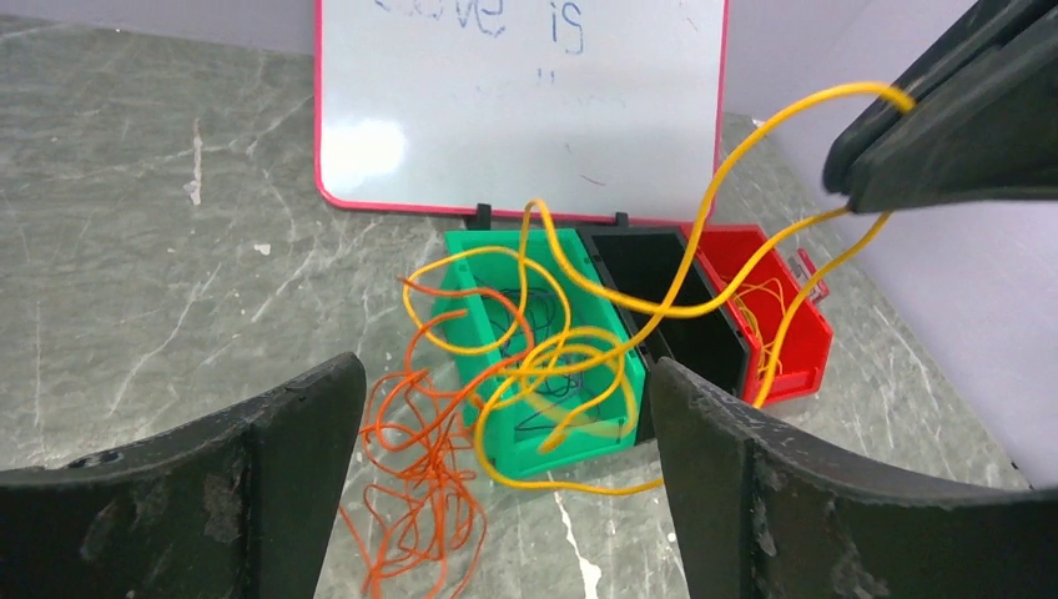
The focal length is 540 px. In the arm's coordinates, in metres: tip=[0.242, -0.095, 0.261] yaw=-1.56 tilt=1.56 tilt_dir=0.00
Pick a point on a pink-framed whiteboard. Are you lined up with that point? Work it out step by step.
Pink-framed whiteboard: at (497, 102)
Going straight down, the gripper lands at: (367, 565)
Gap right in the image ≈ 0.032 m
Gap up in the image ≈ 0.382 m
Image right, in the arm's axes = (cos(yaw), sin(yaw)) = (cos(-1.56), sin(-1.56)) = (0.011, -1.000)
Image up, in the arm's axes = (-sin(yaw), cos(yaw)) = (1.000, 0.011)
Move = gap right × image right + gap up × image up = 0.032 × (0.011, -1.000) + 0.382 × (1.000, 0.011) = (0.382, -0.028) m
Target = tip + move = (0.242, -0.095) + (0.382, -0.028) = (0.624, -0.123) m
Distance to move = √(0.382² + (-0.028)²) = 0.383 m
Lined up (within 0.02 m)? 0.383 ≥ 0.02, so no
